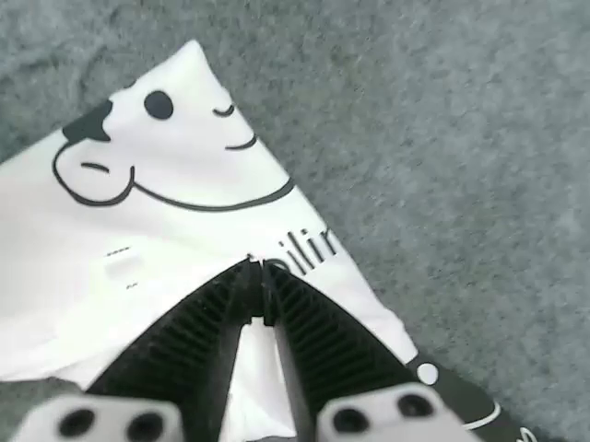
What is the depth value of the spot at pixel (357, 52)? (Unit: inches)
About 7.6 in.
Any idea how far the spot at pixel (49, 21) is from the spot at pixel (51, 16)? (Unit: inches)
About 0.1 in.
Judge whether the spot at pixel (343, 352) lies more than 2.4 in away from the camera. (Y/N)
Y.
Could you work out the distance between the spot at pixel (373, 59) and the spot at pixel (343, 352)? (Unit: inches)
About 5.8 in.
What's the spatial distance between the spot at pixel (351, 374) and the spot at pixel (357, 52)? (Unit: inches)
About 6.0 in.
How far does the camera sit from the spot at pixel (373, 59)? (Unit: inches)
About 7.7 in.
